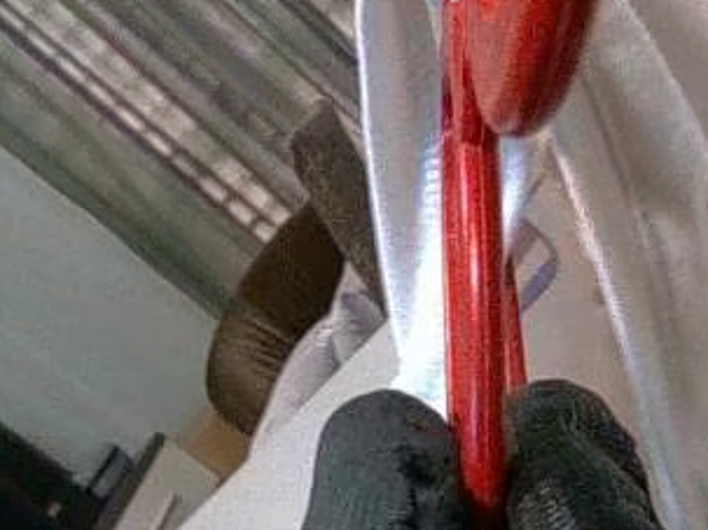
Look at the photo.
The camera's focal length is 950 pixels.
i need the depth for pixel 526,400 8.6 centimeters
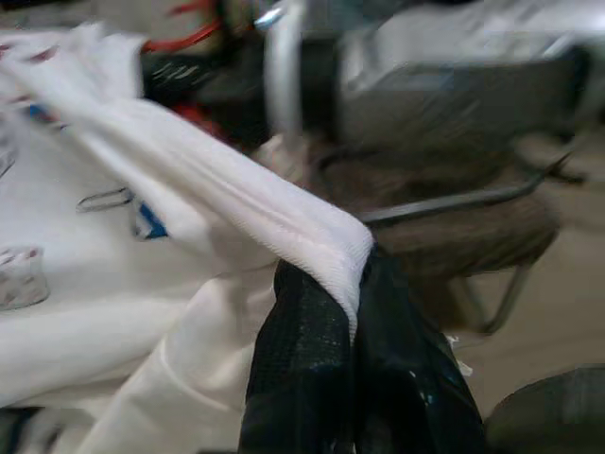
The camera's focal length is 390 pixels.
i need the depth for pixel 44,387 13.9 centimeters
